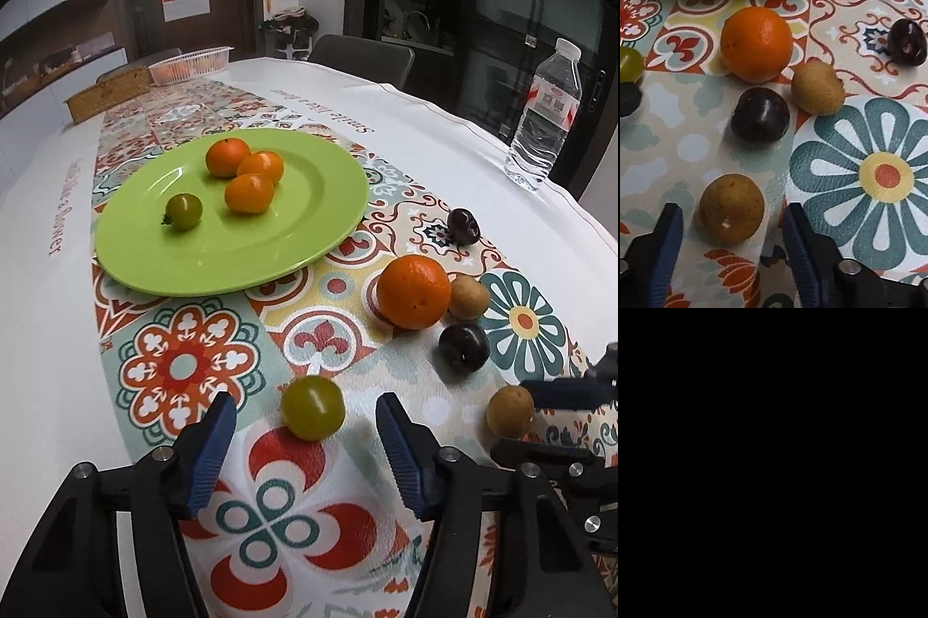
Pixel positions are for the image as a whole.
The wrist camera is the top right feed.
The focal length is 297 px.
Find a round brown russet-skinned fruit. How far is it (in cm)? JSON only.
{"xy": [732, 208], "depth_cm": 11.3}
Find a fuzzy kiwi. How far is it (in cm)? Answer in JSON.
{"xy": [818, 88], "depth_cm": 13.4}
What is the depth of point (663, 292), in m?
0.080
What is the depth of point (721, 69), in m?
0.173
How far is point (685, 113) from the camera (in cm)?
16.3
